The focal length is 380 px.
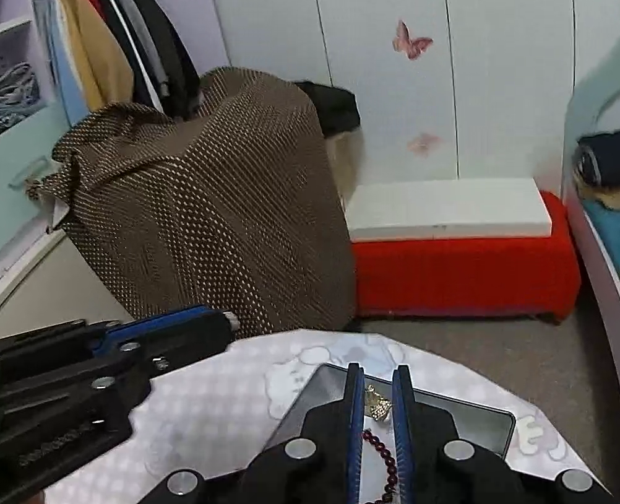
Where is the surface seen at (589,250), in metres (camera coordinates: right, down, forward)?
(0.766, -0.018, 0.854)

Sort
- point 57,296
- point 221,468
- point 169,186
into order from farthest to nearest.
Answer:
point 57,296
point 169,186
point 221,468

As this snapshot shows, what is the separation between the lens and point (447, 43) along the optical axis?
997mm

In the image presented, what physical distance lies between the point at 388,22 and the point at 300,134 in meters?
0.521

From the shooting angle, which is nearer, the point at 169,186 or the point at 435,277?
the point at 169,186

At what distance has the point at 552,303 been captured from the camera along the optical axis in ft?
3.325

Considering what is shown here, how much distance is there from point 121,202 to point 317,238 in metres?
0.481

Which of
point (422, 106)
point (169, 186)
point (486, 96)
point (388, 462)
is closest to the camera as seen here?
point (388, 462)

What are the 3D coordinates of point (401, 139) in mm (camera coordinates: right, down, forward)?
(303, -388, 1242)

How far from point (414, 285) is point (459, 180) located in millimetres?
414

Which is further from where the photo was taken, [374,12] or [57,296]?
[374,12]

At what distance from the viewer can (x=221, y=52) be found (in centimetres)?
118.3

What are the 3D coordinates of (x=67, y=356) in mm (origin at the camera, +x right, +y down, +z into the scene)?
(-109, 42, 138)

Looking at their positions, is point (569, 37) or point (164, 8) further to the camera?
point (164, 8)

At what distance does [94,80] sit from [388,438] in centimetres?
109.0

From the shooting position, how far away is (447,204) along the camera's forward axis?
3.691ft

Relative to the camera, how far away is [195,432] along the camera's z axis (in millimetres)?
328

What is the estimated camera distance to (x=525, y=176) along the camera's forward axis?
1154 millimetres

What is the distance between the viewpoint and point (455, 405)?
213 millimetres

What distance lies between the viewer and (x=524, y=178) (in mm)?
1143

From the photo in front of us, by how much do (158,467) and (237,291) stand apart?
1.404 ft

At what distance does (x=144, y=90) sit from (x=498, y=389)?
3.847ft

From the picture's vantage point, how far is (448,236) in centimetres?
104.7
